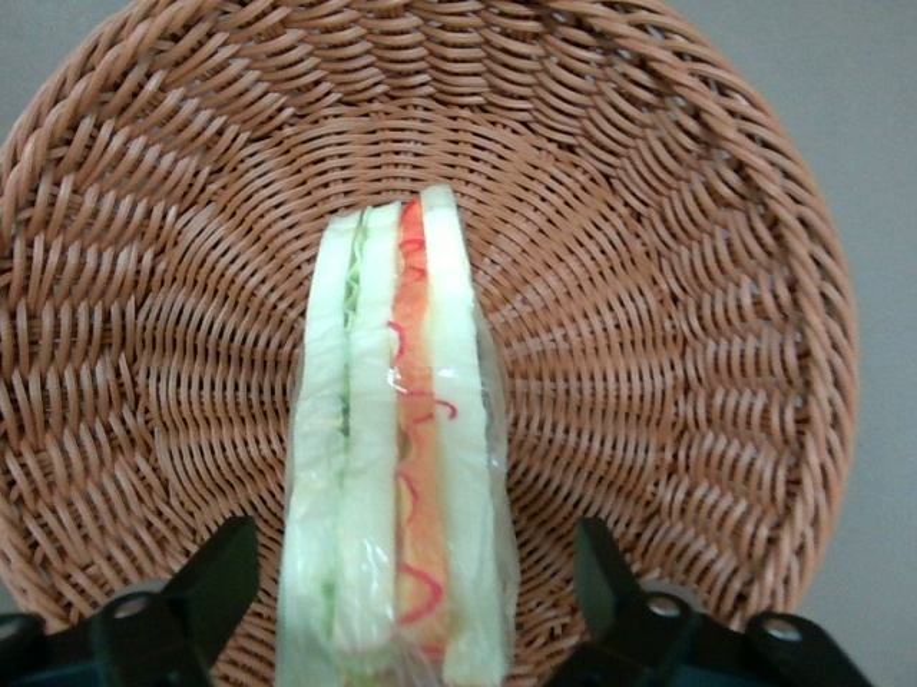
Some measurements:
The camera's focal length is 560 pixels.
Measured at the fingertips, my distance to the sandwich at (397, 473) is 5 centimetres.
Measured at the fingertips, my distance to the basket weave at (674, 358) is 12 centimetres.
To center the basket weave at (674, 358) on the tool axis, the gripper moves 9 centimetres right and 4 centimetres up.
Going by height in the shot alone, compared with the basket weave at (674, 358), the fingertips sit lower.
